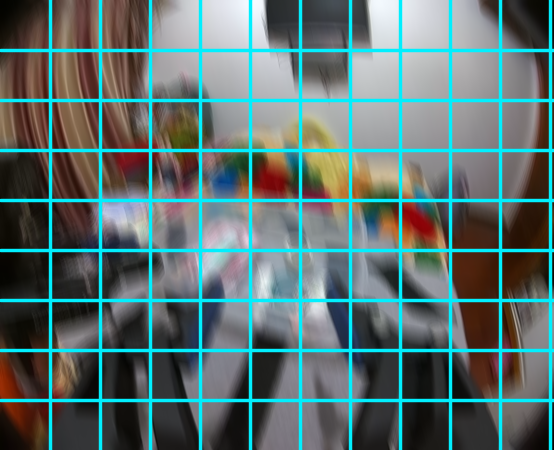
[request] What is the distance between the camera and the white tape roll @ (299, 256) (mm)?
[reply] 280 mm.
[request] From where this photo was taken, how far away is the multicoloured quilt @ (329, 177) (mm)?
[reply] 795 mm.
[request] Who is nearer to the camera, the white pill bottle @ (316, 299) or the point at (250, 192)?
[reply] The white pill bottle @ (316, 299).
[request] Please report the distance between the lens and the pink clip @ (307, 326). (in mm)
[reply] 175 mm.
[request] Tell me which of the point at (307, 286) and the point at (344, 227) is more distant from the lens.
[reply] The point at (344, 227).
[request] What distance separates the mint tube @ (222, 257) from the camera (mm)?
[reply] 248 mm.
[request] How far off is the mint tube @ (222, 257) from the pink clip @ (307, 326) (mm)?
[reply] 128 mm.
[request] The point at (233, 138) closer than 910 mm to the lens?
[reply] No.
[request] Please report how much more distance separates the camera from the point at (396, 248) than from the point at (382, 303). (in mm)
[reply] 242 mm.
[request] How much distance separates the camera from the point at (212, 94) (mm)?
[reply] 1543 mm.
